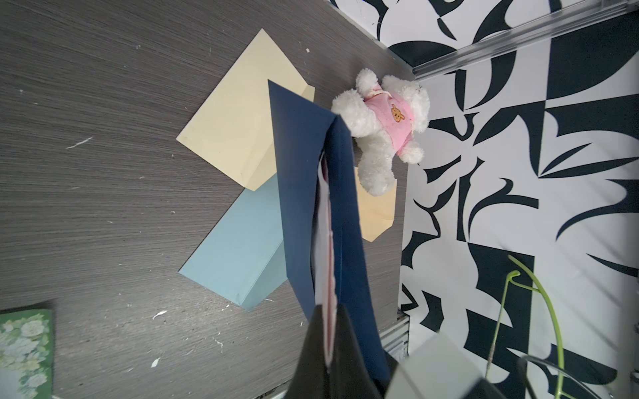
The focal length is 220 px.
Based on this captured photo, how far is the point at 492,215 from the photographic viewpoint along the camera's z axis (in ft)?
1.88

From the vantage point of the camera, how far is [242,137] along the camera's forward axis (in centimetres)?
34.7

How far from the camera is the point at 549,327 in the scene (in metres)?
0.48

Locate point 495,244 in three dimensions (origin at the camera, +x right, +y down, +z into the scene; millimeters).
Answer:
(429, 125, 563)

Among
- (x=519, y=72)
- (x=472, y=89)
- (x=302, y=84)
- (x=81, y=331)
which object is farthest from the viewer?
(x=472, y=89)

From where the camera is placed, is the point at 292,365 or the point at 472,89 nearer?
the point at 292,365

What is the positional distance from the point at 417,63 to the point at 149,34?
26.54 inches

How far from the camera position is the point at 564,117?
483 mm

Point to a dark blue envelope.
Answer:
(297, 190)

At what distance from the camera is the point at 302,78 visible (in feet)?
1.36

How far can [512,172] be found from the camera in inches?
21.49

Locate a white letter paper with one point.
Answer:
(323, 242)

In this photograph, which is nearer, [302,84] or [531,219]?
[302,84]

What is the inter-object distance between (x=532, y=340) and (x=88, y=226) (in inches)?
32.17

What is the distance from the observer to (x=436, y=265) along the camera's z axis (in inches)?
26.22

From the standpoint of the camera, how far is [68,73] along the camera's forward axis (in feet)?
0.76

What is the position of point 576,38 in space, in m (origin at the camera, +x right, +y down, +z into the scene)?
(0.541, -0.309, 0.477)

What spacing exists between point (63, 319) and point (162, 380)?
0.14 m

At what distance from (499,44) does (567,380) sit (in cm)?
72.1
